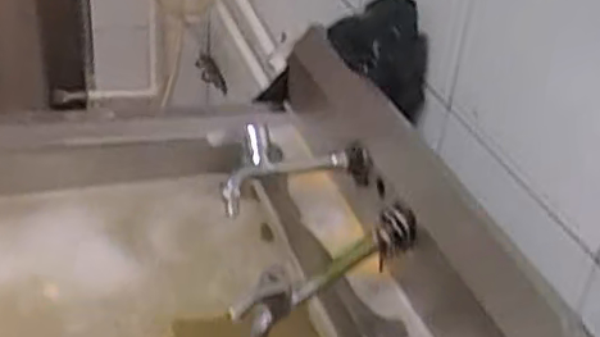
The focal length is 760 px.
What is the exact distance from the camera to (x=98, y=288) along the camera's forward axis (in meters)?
0.85

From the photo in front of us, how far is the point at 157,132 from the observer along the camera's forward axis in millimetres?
1018

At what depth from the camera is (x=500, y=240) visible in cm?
62.7

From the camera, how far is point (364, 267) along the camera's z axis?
800 mm

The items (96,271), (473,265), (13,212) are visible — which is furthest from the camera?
(13,212)

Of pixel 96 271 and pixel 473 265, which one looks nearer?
pixel 473 265

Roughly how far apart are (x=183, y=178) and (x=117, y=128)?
0.385ft

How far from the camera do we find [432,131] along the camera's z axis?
1.01 metres

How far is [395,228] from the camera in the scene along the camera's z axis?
783 mm

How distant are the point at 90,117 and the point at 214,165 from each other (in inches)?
7.08

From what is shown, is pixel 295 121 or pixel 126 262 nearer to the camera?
pixel 126 262

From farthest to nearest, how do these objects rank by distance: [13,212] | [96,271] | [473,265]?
[13,212] > [96,271] > [473,265]

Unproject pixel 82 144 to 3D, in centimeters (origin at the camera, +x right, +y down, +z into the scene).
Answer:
(-28.5, -3.2, 99.5)

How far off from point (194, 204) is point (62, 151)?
18.5cm

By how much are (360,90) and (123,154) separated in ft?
1.08

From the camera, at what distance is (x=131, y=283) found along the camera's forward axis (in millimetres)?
866

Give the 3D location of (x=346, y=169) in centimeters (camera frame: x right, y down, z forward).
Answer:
(5.6, 0.2, 90.7)

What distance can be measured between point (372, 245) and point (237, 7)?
136.3 cm

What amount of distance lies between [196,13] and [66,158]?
120.7cm

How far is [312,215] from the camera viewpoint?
35.89 inches

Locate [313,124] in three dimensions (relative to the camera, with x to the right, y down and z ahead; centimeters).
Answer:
(1.9, -6.2, 107.6)

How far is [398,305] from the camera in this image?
806 mm

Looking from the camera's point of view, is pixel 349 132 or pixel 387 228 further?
pixel 349 132
